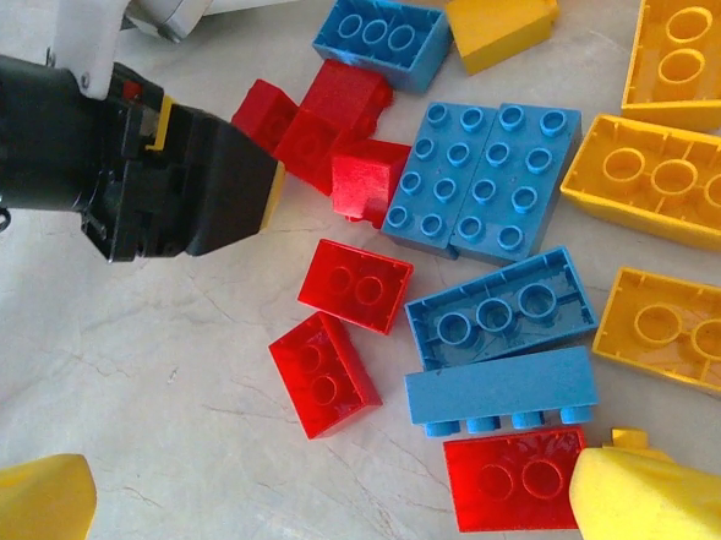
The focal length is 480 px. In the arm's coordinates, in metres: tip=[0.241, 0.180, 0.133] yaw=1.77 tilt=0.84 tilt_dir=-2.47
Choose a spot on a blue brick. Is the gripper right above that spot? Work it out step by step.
Blue brick: pixel (531, 303)
Spot straight below the gripper: (452, 451)
Offset right in the picture: about 0.033 m
Offset up in the picture: about 0.054 m
Picture right, in the arm's axes = (cos(yaw), sin(yaw)) = (cos(1.77), sin(1.77)) = (-0.198, 0.980)
Picture up, in the arm's axes = (-sin(yaw), cos(yaw)) = (-0.980, -0.198)
Move = offset right * picture right + offset up * picture up = 0.033 * (-0.198, 0.980) + 0.054 * (-0.980, -0.198) = (-0.059, 0.022) m
Goal = tip + move = (0.241, 0.180) + (-0.059, 0.022) = (0.182, 0.202) m
Length of the move = sqrt((-0.059)^2 + 0.022^2) = 0.063 m
Lined up (within 0.02 m)? 0.063 >= 0.02, so no
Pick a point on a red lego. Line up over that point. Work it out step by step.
Red lego: pixel (327, 382)
Spot straight below the gripper: (452, 451)
Offset right in the picture: about -0.054 m
Offset up in the picture: about 0.028 m
Picture right, in the arm's axes = (cos(yaw), sin(yaw)) = (cos(1.77), sin(1.77)) = (-0.198, 0.980)
Picture up, in the arm's axes = (-sin(yaw), cos(yaw)) = (-0.980, -0.198)
Move = offset right * picture right + offset up * picture up = -0.054 * (-0.198, 0.980) + 0.028 * (-0.980, -0.198) = (-0.017, -0.058) m
Goal = tip + move = (0.241, 0.180) + (-0.017, -0.058) = (0.224, 0.122) m
Length of the move = sqrt((-0.017)^2 + (-0.058)^2) = 0.060 m
Lined up before moving (within 0.02 m)? 0.060 >= 0.02, so no
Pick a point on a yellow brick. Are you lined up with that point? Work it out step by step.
Yellow brick: pixel (493, 31)
Spot straight below the gripper: (452, 451)
Offset right in the picture: about 0.033 m
Offset up in the picture: about 0.178 m
Picture right, in the arm's axes = (cos(yaw), sin(yaw)) = (cos(1.77), sin(1.77)) = (-0.198, 0.980)
Picture up, in the arm's axes = (-sin(yaw), cos(yaw)) = (-0.980, -0.198)
Move = offset right * picture right + offset up * picture up = 0.033 * (-0.198, 0.980) + 0.178 * (-0.980, -0.198) = (-0.181, -0.003) m
Goal = tip + move = (0.241, 0.180) + (-0.181, -0.003) = (0.060, 0.177) m
Length of the move = sqrt((-0.181)^2 + (-0.003)^2) = 0.181 m
Lined up (within 0.02 m)? 0.181 >= 0.02, so no
